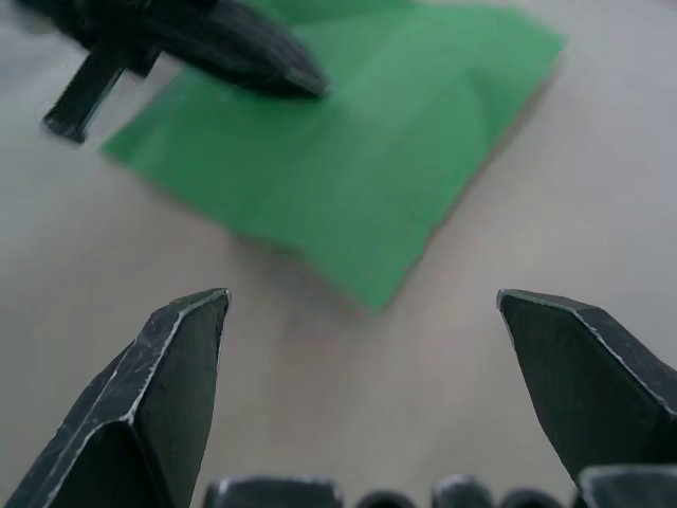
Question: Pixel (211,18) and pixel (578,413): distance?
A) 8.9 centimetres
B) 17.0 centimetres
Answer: B)

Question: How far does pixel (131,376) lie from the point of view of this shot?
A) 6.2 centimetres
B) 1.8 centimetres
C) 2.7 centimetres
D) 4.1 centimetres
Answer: A)

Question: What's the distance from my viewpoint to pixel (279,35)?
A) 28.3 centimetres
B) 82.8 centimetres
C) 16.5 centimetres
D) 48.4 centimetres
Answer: C)

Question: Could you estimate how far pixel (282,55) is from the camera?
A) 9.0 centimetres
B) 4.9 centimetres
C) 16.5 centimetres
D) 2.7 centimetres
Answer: C)

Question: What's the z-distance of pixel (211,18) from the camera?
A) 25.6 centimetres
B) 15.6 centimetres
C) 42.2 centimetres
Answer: B)

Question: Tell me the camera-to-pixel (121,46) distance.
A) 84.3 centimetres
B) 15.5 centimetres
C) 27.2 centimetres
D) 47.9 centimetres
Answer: B)

